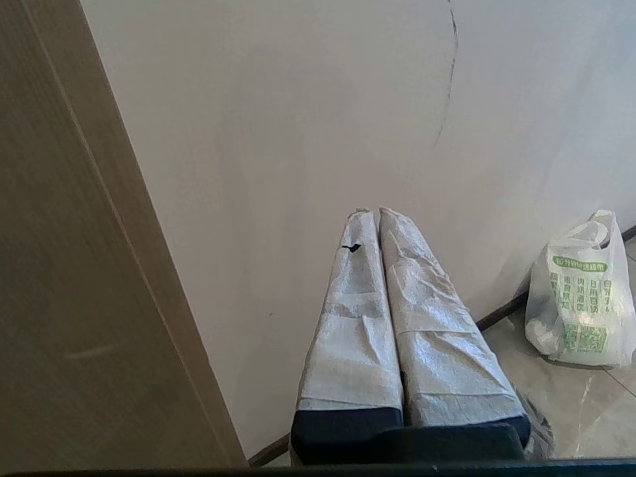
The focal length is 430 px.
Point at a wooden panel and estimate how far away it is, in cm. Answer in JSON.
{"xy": [14, 264], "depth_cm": 17.9}
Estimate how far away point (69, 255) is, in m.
0.192
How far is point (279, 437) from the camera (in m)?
0.843
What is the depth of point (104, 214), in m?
0.191
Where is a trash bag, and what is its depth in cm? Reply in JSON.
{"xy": [583, 299], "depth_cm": 97.4}
